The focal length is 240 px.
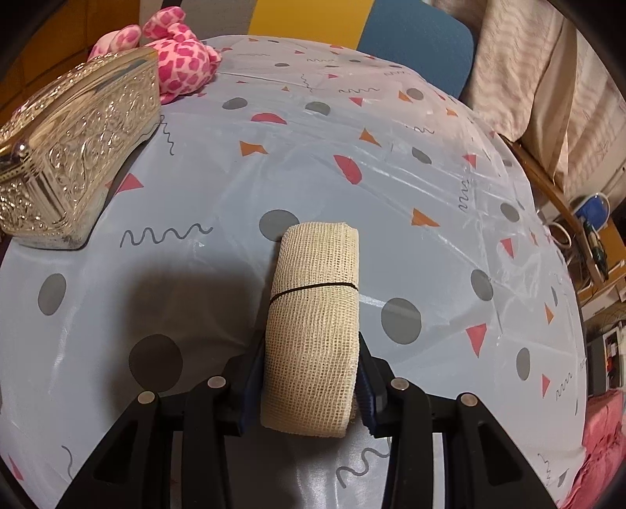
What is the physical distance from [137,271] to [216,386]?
0.095 meters

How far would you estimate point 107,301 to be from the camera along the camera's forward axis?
105 mm

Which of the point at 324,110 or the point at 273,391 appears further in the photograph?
the point at 324,110

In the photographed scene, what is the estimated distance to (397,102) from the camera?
0.281 metres

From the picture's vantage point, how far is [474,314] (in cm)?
15.5

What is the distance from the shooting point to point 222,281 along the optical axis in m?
0.129

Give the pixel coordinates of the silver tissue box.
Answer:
(74, 156)

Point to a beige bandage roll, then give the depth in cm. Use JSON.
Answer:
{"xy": [313, 312], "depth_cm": 9.6}

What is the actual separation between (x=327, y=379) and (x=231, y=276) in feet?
0.261

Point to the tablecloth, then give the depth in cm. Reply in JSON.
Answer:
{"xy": [410, 187], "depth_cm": 20.7}

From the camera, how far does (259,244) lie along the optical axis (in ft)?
0.476

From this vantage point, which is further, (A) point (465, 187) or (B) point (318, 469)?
(A) point (465, 187)

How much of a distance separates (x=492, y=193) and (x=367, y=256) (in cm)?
23.1

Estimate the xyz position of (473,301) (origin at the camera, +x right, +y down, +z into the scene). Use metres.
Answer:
(0.135, 0.023, 0.161)

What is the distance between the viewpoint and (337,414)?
79 millimetres

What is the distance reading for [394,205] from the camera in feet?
0.622

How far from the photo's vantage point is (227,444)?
0.289 ft

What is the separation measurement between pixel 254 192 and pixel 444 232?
0.541 ft

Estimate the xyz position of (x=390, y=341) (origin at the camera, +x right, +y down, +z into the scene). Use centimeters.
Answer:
(4.9, 4.0, 13.2)

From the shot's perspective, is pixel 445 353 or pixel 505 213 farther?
pixel 505 213
